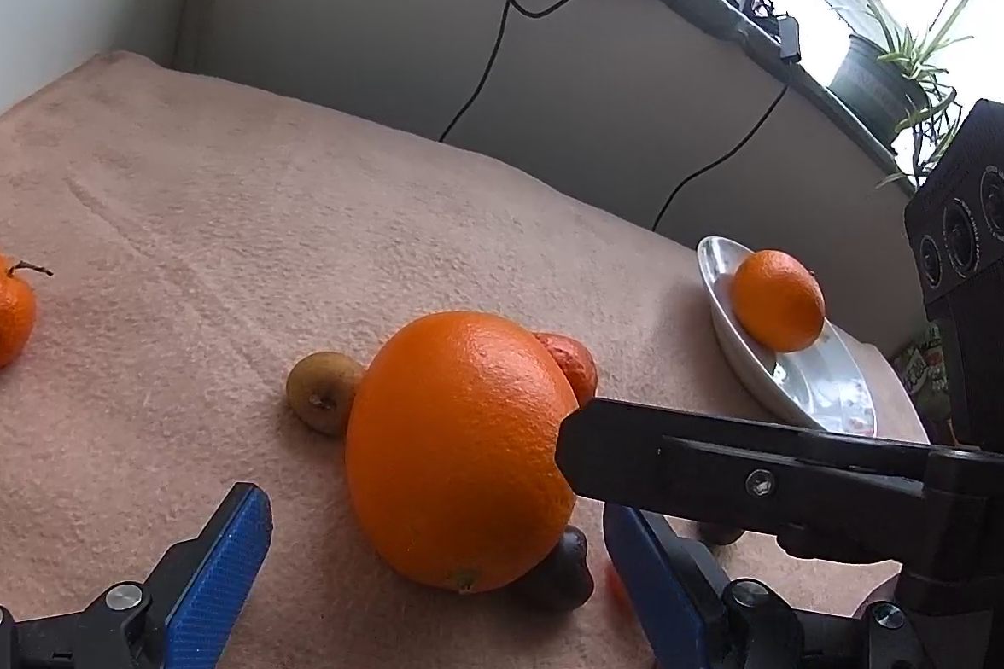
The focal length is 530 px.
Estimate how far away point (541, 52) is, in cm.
38.9
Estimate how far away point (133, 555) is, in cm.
10.9
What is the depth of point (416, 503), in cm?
11.0
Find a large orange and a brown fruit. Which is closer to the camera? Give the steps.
Large orange: pixel (458, 448), depth: about 11.0 cm
Brown fruit: pixel (323, 392), depth: about 15.1 cm
Comparison: 11.0 < 15.1
Answer: large orange
